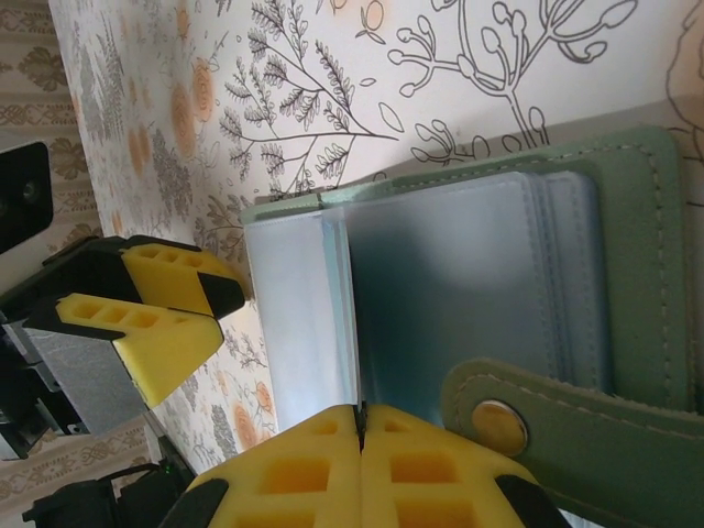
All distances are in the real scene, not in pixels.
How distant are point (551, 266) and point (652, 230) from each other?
0.016m

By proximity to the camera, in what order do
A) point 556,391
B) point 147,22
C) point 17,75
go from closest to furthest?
point 556,391, point 147,22, point 17,75

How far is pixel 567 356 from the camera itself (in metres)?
0.076

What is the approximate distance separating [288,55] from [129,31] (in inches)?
8.93

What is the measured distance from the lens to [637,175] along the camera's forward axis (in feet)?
0.218

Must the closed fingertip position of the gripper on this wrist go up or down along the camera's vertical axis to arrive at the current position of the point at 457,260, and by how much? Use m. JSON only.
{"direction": "up", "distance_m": 0.036}

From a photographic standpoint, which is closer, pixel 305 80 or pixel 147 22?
pixel 305 80

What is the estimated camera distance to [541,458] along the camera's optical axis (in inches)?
2.71

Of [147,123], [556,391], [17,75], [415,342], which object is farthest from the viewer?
[17,75]

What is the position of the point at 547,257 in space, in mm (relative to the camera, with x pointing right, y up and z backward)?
(34, 1, -76)

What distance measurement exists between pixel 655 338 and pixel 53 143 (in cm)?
84.8

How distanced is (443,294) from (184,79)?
0.668ft

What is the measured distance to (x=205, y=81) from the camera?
207 millimetres

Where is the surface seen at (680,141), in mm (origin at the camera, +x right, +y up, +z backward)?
(49, 18, -64)

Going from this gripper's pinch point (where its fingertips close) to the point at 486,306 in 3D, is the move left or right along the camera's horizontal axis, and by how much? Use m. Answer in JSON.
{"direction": "right", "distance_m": 0.026}

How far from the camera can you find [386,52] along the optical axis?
0.108 metres

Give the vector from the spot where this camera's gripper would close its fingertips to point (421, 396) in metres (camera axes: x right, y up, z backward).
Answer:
(0.016, 0.002, -0.016)

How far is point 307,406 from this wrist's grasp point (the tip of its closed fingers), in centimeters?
7.8

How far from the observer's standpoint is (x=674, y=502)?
0.188 ft

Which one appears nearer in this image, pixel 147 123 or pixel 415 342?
pixel 415 342

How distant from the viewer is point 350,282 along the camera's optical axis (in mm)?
122

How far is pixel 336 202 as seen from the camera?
136mm

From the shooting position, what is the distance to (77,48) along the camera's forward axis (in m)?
0.497

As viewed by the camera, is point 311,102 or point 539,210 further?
point 311,102

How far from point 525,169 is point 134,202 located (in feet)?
1.357

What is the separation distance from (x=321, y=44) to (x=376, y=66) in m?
0.027

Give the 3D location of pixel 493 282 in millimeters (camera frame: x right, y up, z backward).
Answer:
(27, -4, -85)
